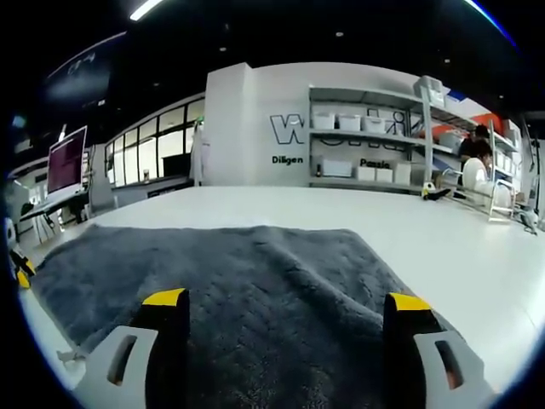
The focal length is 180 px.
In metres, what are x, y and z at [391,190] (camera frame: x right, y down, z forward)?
(1.571, -0.334, 2.276)

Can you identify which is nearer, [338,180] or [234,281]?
[234,281]

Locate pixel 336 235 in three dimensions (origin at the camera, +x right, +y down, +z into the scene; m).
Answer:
(0.098, 0.041, 0.319)

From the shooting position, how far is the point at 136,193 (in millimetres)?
1800

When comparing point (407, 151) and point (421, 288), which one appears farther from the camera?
point (407, 151)

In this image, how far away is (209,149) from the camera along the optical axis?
2568 millimetres

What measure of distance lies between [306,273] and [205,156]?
9.283 ft

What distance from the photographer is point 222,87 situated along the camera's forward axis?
7.386 ft

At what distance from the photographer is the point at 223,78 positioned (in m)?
2.202

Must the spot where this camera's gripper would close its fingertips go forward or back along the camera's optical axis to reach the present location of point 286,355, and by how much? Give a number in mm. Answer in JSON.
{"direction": "back", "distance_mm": 25}

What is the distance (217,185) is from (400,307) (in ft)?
9.499

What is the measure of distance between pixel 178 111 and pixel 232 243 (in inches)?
181.27

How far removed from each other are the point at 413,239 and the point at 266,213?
1.213 ft

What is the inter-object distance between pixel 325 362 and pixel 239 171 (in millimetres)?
2703

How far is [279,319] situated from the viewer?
0.456ft

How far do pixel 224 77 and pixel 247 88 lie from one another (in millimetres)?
476

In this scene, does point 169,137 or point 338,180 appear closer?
point 338,180

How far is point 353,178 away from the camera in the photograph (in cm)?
211.8

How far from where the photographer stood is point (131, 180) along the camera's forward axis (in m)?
4.124

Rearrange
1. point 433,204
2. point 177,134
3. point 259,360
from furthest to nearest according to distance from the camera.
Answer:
point 177,134 → point 433,204 → point 259,360

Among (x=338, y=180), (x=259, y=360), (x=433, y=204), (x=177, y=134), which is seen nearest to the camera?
(x=259, y=360)

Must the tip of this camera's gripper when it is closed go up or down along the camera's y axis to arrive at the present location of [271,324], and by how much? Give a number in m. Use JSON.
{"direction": "down", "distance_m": 0.040}

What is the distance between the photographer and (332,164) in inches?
85.24

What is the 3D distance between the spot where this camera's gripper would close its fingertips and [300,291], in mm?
55

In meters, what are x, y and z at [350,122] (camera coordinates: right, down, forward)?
(0.820, -1.111, 1.893)

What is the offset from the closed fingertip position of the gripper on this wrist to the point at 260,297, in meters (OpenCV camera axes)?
(-0.034, 0.030, 0.040)

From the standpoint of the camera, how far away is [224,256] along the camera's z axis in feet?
0.804
